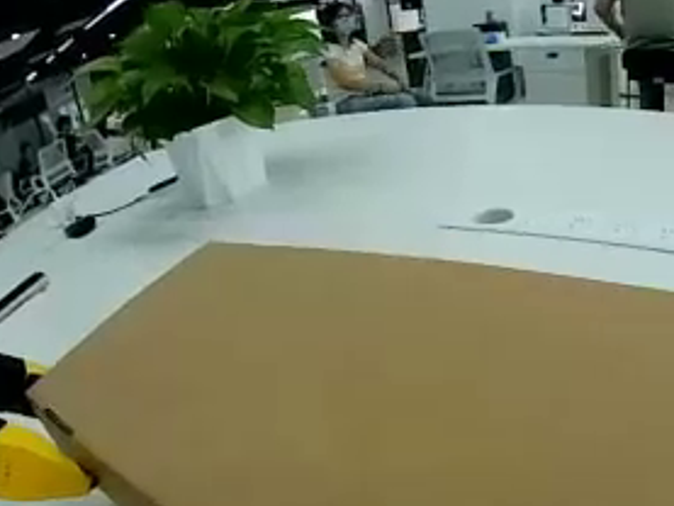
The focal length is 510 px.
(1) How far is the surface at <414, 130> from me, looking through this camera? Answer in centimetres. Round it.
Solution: 94 centimeters
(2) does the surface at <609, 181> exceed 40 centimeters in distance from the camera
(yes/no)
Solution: yes
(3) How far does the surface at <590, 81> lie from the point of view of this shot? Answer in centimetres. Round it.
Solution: 284 centimeters
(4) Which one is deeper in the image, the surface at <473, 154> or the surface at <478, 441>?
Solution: the surface at <473, 154>
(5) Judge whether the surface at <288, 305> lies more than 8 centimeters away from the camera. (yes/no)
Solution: yes
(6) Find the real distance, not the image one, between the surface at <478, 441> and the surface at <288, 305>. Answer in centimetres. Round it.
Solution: 10 centimeters
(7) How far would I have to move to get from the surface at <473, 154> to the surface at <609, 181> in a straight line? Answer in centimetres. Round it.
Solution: 23 centimeters
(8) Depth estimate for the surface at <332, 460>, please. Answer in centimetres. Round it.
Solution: 13 centimeters
